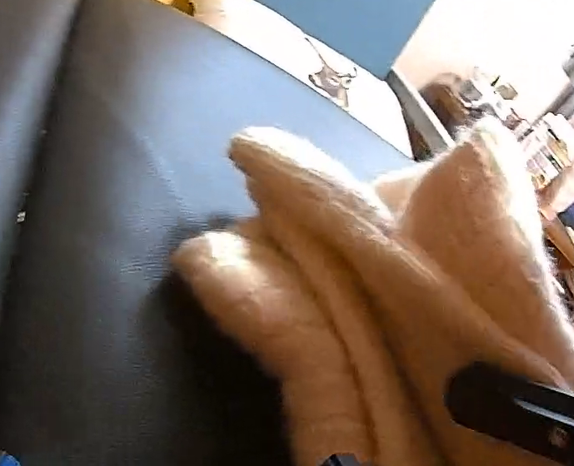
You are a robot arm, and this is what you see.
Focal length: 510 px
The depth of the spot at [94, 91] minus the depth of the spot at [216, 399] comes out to 8.6cm.
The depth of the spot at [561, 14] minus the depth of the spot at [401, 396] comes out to 138.8cm.
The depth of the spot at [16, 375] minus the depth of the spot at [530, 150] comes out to -124.5cm.
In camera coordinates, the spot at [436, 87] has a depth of 153.0cm.
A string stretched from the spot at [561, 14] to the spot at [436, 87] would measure 62.1cm.
